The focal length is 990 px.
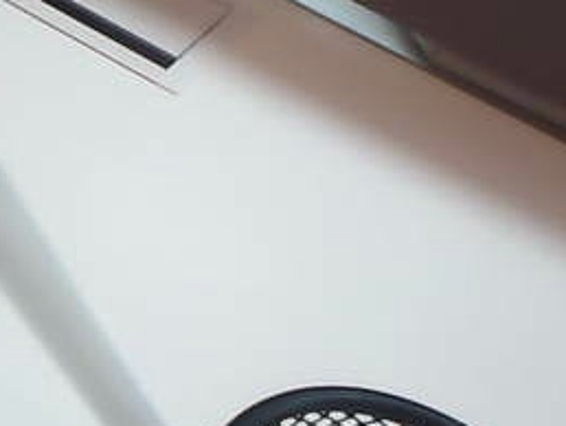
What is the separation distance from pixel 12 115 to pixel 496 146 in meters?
0.276

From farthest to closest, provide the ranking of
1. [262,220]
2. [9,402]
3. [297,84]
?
[297,84] → [262,220] → [9,402]

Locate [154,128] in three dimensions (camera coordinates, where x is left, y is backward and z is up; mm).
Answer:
(57, -443, 38)

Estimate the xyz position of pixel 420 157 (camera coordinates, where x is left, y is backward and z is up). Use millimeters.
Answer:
(-69, -520, 29)

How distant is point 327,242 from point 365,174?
0.220 ft

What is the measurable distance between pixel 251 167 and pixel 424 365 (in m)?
0.118

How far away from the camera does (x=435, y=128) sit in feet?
1.806

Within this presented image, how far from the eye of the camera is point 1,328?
12.51 inches

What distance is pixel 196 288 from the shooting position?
1.222ft

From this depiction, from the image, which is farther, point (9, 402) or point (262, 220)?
point (262, 220)

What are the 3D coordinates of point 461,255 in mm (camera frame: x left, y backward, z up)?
(-80, -464, -19)

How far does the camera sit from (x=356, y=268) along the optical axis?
16.68 inches

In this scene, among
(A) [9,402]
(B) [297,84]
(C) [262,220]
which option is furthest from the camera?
(B) [297,84]

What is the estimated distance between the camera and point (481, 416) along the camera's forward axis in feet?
1.260

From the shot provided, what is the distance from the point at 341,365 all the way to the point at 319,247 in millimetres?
66

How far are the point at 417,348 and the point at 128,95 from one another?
6.76 inches

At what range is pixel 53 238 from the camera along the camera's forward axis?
0.361 m

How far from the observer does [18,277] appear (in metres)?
0.329

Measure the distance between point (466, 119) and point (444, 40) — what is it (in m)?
0.049

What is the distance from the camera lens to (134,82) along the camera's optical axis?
1.527 feet

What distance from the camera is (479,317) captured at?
43.3cm
